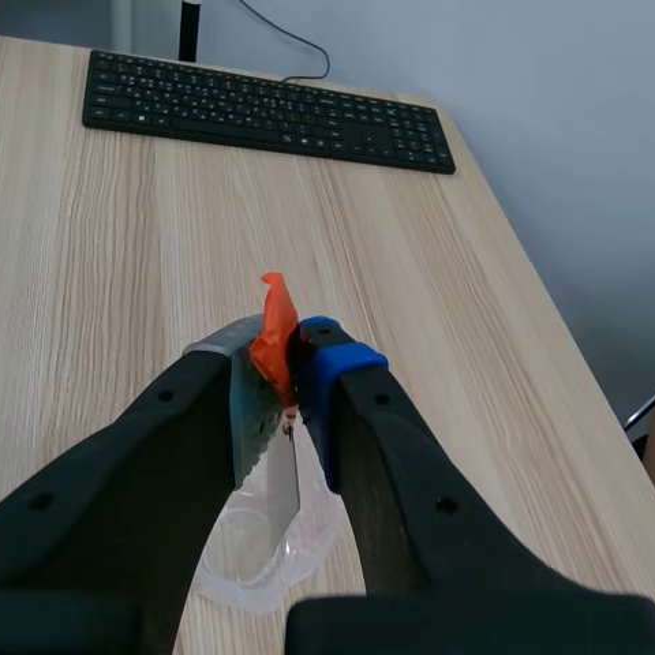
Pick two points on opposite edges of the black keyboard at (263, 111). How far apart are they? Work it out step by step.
Physical span ≈ 41.4 cm
Edges: (84, 88), (444, 135)
Span in pixels = sqrt((444 - 84)^2 + (135 - 88)^2) = 363 px
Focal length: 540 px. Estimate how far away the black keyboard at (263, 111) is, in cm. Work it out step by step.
Distance = focal length * physical span / span in pixels = 540 * 41.4 / 363 = 61.6 cm
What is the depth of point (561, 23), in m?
0.619
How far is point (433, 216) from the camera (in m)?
0.595
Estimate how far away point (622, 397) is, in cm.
91.1
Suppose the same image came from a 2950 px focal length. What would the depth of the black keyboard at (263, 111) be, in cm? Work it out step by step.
Distance = focal length * physical span / span in pixels = 2950 * 41.4 / 363 = 336.4 cm
